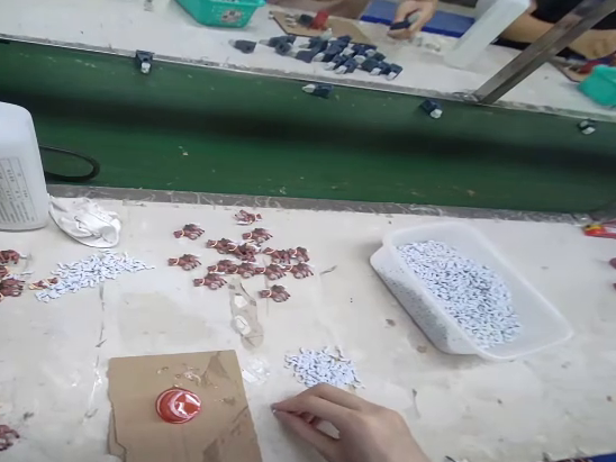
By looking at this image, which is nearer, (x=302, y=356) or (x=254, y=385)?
(x=254, y=385)

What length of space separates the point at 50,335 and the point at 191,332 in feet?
0.46

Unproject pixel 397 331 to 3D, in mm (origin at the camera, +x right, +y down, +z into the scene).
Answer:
(102, 157, 461)

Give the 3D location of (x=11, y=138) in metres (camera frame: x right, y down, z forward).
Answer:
(-0.202, -0.094, 0.216)

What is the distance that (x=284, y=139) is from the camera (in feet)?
2.19

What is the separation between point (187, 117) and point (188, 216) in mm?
265

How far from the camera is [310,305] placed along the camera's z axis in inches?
16.75

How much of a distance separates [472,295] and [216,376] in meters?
0.35

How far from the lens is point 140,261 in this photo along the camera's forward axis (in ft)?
1.14

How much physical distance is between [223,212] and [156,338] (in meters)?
0.23

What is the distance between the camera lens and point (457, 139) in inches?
37.14

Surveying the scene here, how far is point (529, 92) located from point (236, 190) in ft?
3.19

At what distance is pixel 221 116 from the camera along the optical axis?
627 mm

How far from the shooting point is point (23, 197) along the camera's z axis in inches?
10.28

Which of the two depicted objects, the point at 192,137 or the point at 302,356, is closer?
the point at 302,356

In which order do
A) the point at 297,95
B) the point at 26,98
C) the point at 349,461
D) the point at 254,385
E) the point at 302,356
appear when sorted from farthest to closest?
the point at 297,95 > the point at 26,98 > the point at 302,356 > the point at 254,385 > the point at 349,461

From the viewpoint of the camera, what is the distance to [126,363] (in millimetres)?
264

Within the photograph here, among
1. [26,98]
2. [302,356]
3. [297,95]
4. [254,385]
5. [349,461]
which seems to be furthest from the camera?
[297,95]

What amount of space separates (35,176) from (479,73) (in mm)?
1151

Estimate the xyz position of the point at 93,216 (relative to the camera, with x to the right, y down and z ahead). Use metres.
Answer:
(-0.208, -0.028, 0.321)

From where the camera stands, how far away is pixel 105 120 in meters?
0.49

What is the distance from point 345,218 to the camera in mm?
560

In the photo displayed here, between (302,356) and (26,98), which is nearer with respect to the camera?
(302,356)
